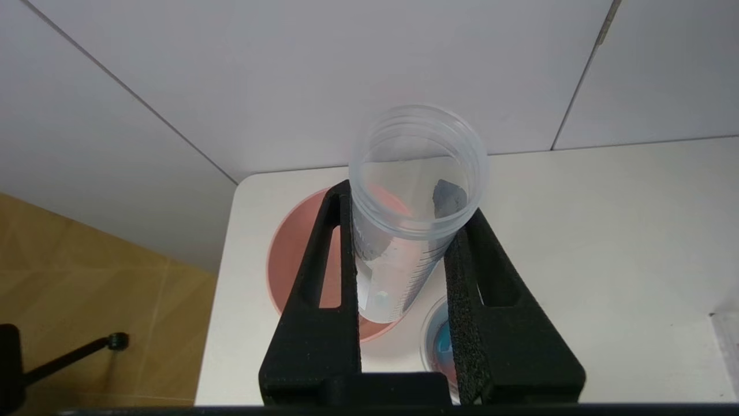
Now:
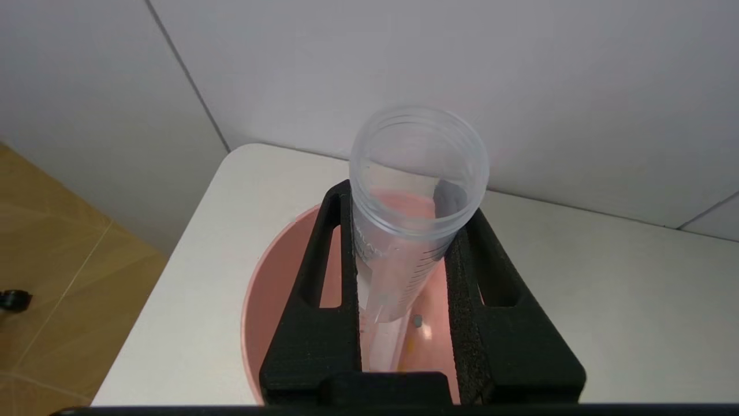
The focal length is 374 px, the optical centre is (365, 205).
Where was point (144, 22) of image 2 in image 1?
[159, 127]
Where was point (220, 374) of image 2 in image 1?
[269, 326]
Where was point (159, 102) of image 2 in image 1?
[181, 167]
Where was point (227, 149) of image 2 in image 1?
[235, 183]
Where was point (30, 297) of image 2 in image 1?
[127, 336]
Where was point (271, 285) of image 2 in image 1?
[278, 262]
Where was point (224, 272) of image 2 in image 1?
[255, 265]
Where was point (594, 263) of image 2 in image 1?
[494, 191]
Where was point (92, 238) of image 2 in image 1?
[158, 277]
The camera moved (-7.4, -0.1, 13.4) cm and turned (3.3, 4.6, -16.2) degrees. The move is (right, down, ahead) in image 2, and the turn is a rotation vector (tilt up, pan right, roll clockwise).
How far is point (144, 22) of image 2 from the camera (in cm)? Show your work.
In image 1: (159, 127)
Lens distortion: small
Without the rotation = (159, 127) rotated by (-3.3, -4.6, 16.2) degrees = (150, 86)
Shift in y = 86 - 22 = 64 px
Pixels from centre = 86 - 205 = -119 px
Depth = (focal length × move down - pixels from centre × move ahead) / shift = (374 × (-0.1) - (-119) × 13.4) / 64 = (-37.4 - (-1594.6)) / 64 = 1557.2 / 64 = 24.3 cm
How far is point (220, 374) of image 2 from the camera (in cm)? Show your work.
In image 1: (269, 326)
Lens distortion: small
Without the rotation = (269, 326) rotated by (-3.3, -4.6, 16.2) degrees = (200, 316)
Shift in y = 316 - 374 = -58 px
Pixels from centre = 316 - 205 = 111 px
Depth = (focal length × move down - pixels from centre × move ahead) / shift = (374 × (-0.1) - 111 × 13.4) / (-58) = (-37.4 - 1487.4) / (-58) = -1524.8 / (-58) = 26.3 cm
